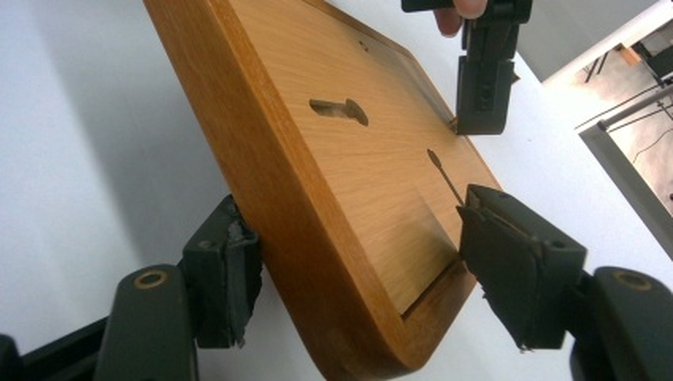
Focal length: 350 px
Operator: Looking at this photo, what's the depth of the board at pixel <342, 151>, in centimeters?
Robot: approximately 8.4 cm
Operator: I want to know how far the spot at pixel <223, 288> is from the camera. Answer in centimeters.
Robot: approximately 6.5 cm
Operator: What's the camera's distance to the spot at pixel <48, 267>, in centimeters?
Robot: approximately 9.5 cm
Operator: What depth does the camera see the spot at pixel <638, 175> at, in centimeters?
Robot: approximately 142.5 cm
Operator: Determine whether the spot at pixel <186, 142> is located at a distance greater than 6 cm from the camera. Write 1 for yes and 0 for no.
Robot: 1
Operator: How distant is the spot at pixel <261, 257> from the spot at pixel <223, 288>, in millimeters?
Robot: approximately 12 mm
